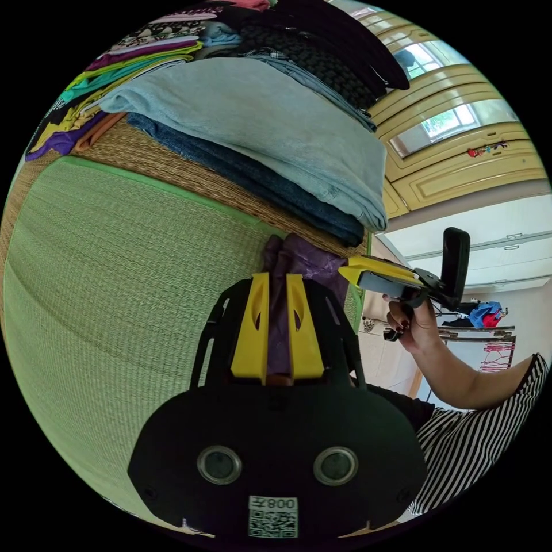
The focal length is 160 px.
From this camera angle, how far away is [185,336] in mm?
144

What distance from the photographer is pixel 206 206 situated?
0.546 feet

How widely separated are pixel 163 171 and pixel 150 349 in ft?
0.68

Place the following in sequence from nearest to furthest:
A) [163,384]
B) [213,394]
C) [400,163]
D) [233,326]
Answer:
[213,394] < [233,326] < [163,384] < [400,163]

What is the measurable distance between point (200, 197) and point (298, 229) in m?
0.14

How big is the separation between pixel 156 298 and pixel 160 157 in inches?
7.06

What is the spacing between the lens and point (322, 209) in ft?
0.67

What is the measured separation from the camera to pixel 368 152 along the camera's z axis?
20.4 cm

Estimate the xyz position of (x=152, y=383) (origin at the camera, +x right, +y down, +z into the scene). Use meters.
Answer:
(-0.134, 0.108, 0.117)

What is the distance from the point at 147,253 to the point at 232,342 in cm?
13.8

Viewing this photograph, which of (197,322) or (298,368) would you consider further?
(197,322)

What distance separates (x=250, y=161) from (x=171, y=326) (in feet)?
0.66

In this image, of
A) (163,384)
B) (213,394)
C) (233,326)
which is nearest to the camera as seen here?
(213,394)

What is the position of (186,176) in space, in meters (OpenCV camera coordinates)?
(-0.116, -0.129, 0.155)

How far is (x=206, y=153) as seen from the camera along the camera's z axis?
147 mm

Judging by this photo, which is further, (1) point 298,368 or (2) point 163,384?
(2) point 163,384

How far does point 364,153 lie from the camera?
7.78 inches

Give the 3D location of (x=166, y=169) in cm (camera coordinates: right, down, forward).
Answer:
(-14.1, -13.8, 14.3)

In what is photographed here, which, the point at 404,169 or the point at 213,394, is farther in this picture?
the point at 404,169

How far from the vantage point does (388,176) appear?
71.5 centimetres

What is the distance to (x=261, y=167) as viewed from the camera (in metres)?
0.16

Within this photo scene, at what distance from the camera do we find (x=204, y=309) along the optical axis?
6.18 inches

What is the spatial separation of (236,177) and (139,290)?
169 millimetres
